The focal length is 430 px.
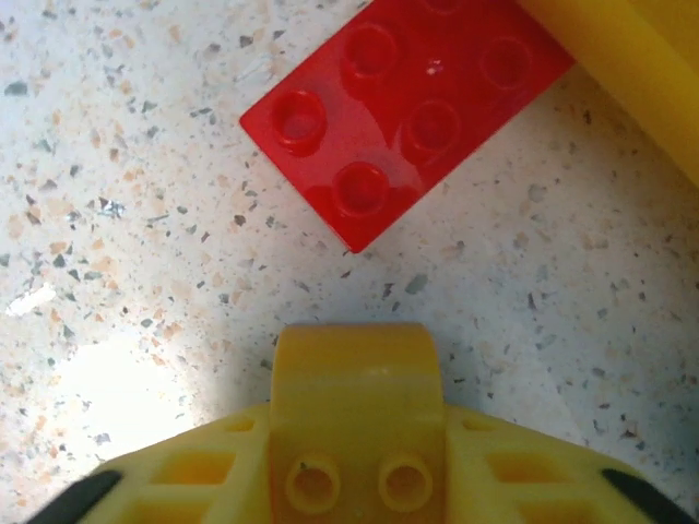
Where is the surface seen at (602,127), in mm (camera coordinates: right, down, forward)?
(56, -31, 95)

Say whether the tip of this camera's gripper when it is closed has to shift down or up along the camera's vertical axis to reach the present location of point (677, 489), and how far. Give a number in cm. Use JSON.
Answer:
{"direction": "down", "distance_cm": 1.8}

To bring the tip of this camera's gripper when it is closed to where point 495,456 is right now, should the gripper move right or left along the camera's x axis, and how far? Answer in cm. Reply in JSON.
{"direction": "right", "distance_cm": 2.2}

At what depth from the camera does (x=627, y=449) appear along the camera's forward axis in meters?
0.10

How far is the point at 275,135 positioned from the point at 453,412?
61 mm

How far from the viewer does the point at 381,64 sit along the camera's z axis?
0.07 metres

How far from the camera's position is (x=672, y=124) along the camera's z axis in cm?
6.4

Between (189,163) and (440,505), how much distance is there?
3.32 inches

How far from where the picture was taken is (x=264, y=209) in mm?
93

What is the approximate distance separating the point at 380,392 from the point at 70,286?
7.0cm

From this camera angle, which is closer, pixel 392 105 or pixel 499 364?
pixel 392 105

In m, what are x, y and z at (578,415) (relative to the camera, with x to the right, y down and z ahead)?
(0.053, 0.034, 0.098)

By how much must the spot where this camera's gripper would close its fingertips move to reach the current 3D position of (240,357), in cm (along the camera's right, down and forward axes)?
(-2.6, -1.4, 0.1)

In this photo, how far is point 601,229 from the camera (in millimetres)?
96

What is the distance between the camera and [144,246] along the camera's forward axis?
0.09 metres

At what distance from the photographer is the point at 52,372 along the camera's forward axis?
93mm

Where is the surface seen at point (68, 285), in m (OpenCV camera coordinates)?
(-0.062, 0.004, 0.092)

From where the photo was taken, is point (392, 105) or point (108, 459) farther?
point (108, 459)

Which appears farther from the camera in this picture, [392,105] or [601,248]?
[601,248]

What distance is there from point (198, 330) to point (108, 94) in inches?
2.13

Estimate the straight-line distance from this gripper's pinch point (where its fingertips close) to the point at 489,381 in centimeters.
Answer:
3.2

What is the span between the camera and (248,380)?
9.5cm

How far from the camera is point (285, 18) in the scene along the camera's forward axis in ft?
0.30

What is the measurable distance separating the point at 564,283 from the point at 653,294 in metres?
0.02
